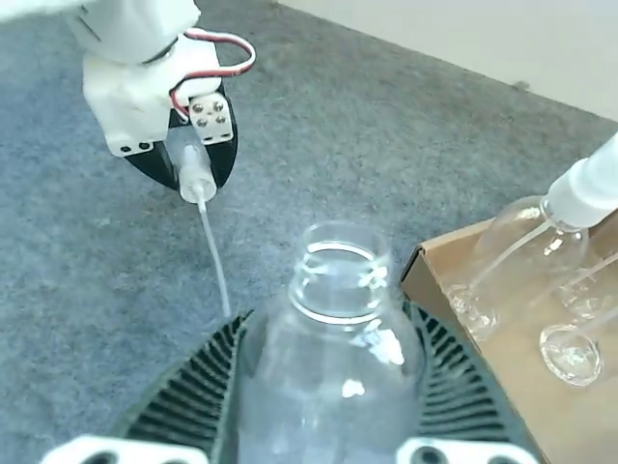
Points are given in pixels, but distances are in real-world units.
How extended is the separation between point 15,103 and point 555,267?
38.3 centimetres

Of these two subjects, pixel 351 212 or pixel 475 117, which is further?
pixel 475 117

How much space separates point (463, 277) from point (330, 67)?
0.786 ft

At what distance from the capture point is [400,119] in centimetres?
37.4

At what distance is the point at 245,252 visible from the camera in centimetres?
27.9

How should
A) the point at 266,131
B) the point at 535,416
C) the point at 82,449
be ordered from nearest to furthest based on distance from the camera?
the point at 82,449 < the point at 535,416 < the point at 266,131

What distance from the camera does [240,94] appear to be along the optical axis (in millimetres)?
371

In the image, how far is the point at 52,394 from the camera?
21.7 cm

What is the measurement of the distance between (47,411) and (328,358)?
185 millimetres

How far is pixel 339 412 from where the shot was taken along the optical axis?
100mm

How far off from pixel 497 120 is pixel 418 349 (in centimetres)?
33.7

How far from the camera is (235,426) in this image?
0.092 metres

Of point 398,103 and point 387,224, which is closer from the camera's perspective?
point 387,224

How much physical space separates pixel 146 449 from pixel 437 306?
0.623 ft

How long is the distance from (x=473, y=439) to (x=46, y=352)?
0.748 ft

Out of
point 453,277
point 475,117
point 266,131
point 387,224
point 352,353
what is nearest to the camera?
point 352,353

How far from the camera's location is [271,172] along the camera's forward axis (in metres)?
0.322

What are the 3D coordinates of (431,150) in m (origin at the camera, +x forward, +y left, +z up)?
(0.355, -0.090, 0.067)

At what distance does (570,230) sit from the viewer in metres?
0.184

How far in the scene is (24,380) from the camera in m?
0.219

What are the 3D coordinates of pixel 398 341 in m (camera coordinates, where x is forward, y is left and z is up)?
(0.102, -0.018, -0.025)

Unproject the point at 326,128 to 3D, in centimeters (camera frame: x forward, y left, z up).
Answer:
(35.7, -0.5, 8.6)

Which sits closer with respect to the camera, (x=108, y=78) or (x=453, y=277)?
(x=108, y=78)
